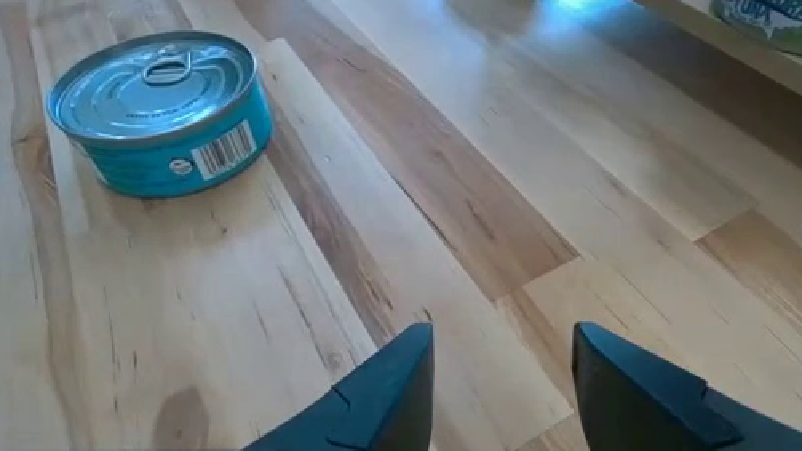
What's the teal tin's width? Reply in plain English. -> My estimate is 7.6 cm.
